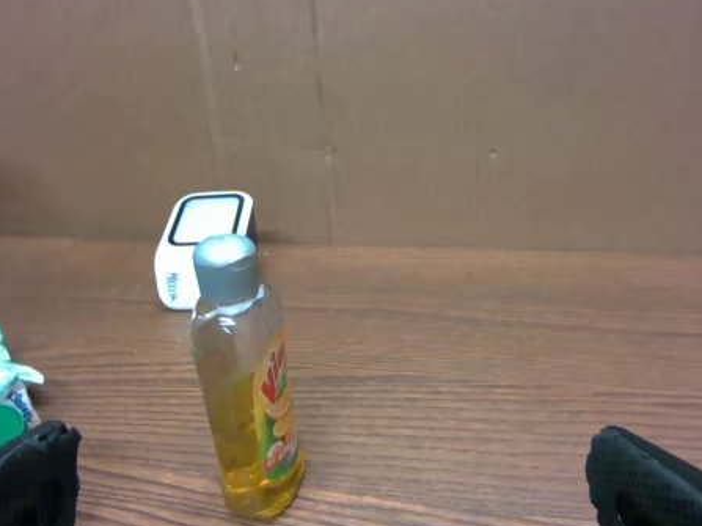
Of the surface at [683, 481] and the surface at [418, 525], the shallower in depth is the surface at [683, 481].
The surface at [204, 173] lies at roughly 0.654m from the camera.
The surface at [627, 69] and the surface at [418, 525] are 0.469m apart.
